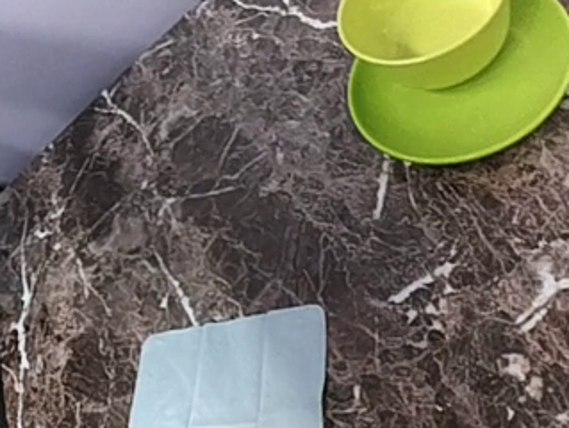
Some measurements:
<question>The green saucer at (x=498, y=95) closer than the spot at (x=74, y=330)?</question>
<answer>Yes.</answer>
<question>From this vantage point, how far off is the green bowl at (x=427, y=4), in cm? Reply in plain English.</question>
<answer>In camera coordinates, the green bowl at (x=427, y=4) has a depth of 39.4 centimeters.</answer>
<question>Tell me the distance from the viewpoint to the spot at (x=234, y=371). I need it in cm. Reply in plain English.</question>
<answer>The estimated depth of the spot at (x=234, y=371) from the camera is 35.2 centimeters.</answer>
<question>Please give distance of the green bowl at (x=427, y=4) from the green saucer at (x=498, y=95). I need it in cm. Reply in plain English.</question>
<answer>The green bowl at (x=427, y=4) and the green saucer at (x=498, y=95) sit about 9.1 centimeters from each other.</answer>
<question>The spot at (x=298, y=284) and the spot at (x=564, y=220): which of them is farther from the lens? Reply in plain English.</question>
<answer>Between the spot at (x=298, y=284) and the spot at (x=564, y=220), the one lying at greater depth is the spot at (x=298, y=284).</answer>
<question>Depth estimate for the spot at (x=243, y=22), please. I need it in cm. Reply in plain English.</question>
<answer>The distance between the camera and the spot at (x=243, y=22) comes out to 54.5 centimeters.</answer>
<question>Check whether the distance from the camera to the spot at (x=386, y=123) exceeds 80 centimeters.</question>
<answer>No.</answer>
